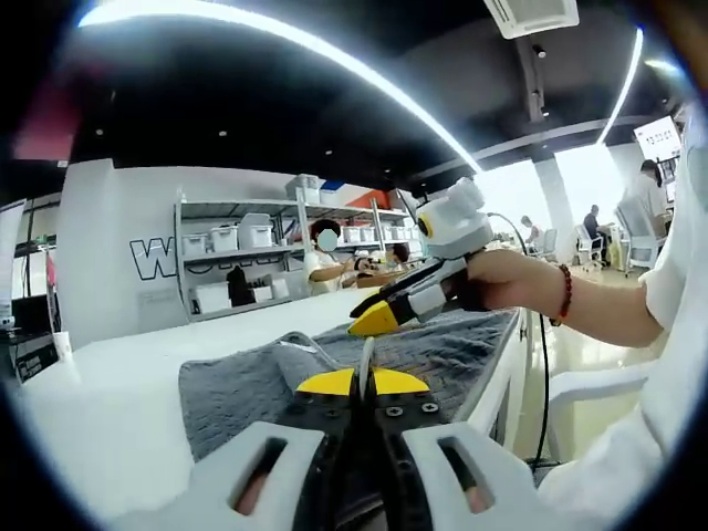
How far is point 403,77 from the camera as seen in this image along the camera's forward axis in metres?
2.138

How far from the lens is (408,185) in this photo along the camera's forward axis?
17.463ft

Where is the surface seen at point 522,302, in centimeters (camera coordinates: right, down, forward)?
(18.0, 4.1, 20.8)

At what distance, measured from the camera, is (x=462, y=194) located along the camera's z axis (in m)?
0.212

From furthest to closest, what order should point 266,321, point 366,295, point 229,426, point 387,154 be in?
1. point 387,154
2. point 366,295
3. point 266,321
4. point 229,426

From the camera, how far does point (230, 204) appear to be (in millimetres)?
2211

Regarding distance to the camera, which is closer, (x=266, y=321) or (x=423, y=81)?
(x=266, y=321)

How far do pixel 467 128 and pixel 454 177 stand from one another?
75.50 inches

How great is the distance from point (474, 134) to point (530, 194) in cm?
223.6

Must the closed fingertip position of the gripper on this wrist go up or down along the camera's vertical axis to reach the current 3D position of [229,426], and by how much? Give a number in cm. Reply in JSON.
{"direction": "down", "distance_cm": 7.9}

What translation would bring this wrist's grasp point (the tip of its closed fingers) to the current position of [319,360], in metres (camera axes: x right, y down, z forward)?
(-0.043, 0.060, 0.132)

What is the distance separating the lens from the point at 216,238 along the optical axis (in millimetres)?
1975

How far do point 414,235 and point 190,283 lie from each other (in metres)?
4.315

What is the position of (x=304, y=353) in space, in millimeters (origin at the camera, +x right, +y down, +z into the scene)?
(-66, 109, 272)

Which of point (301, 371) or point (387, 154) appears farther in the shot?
point (387, 154)

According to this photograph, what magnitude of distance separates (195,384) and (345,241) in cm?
319.8

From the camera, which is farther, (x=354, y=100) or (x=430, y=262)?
(x=354, y=100)

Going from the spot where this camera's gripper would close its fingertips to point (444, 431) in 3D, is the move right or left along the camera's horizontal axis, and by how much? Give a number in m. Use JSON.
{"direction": "right", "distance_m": 0.029}

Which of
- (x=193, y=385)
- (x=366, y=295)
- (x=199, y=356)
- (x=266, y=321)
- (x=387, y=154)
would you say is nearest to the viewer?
(x=193, y=385)

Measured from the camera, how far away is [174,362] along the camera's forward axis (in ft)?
1.083

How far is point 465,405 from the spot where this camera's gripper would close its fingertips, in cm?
10.0

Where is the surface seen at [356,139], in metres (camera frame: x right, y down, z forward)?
(-0.018, -1.921, 3.226)

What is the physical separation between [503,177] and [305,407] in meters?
6.276

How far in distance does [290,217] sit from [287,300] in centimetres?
135.5

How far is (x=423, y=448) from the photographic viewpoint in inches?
1.90

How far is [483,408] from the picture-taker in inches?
5.16

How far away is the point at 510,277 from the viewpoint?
206 mm
